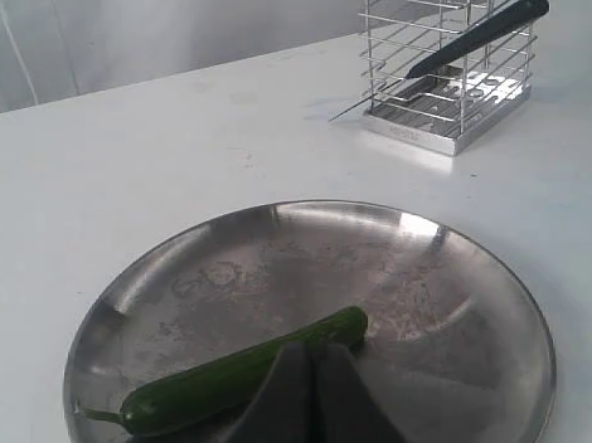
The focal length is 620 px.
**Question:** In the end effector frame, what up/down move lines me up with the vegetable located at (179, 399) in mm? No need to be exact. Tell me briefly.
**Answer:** Estimate: 111 millimeters down.

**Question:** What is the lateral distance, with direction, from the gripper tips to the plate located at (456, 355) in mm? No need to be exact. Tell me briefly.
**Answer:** About 79 millimeters to the right, I think.

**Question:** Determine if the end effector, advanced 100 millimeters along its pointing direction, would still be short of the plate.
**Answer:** Yes

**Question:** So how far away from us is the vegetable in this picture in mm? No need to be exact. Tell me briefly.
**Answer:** Estimated at 297 millimeters.

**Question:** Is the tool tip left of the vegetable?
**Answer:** No

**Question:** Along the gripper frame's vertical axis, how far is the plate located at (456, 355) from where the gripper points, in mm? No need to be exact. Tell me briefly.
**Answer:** It's 110 millimeters down in the gripper's frame.

